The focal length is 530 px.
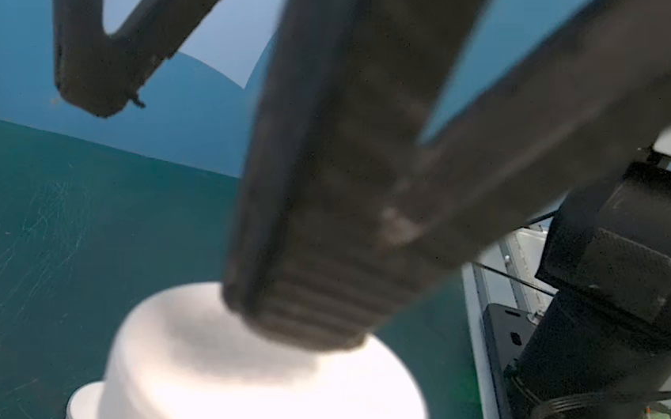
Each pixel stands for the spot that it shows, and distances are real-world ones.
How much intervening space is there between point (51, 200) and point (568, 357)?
0.377m

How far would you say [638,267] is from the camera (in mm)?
294

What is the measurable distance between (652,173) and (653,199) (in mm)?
13

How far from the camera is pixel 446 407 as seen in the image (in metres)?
0.337

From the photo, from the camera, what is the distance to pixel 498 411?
1.133 ft

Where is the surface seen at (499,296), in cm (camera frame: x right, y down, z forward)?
(11.8, 6.6, 46.8)

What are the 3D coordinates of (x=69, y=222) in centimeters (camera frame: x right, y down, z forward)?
(-21.1, 0.7, 39.1)

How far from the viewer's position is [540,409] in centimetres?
31.7

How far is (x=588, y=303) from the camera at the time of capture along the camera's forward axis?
31.5 centimetres

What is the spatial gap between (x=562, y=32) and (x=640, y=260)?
0.847ft

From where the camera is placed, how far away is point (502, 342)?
0.395 metres

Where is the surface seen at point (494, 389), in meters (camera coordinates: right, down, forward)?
(0.092, 0.105, 0.364)

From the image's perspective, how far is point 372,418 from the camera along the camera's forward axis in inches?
2.53

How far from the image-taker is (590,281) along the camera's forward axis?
30.7 centimetres

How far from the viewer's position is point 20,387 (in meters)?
0.237

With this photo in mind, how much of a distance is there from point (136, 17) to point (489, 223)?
78mm
